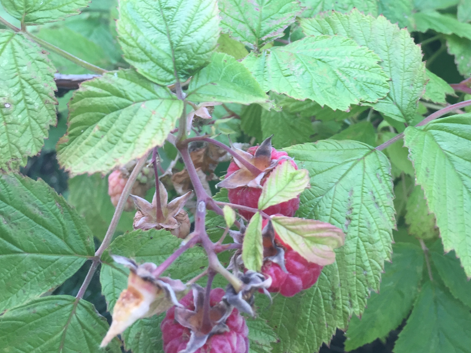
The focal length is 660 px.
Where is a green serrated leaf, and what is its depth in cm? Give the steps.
Location: (322, 71)
Edge pixels: (243, 62), (386, 78)
Apparent size = √((386 − 243)² + (78 − 62)²) = 144 px
Physical size ≈ 3.9 cm
Depth = focal length × physical size / apparent size = 660 × 3.9 / 144 = 17.9 cm
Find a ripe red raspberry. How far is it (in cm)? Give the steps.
Location: (211, 352)
Edge pixels: (164, 342), (247, 351)
Apparent size = √((247 − 164)² + (351 − 342)²) = 83 px
Physical size ≈ 1.9 cm
Depth = focal length × physical size / apparent size = 660 × 1.9 / 83 = 15.1 cm
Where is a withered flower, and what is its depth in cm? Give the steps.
Location: (141, 296)
Edge pixels: (99, 346), (159, 277)
Apparent size = √((159 − 99)² + (346 − 277)²) = 91 px
Physical size ≈ 1.8 cm
Depth = focal length × physical size / apparent size = 660 × 1.8 / 91 = 13.1 cm
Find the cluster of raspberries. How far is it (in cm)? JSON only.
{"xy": [235, 325], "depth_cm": 14.8}
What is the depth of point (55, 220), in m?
0.178
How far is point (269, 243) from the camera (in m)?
0.155
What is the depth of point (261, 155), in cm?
16.6
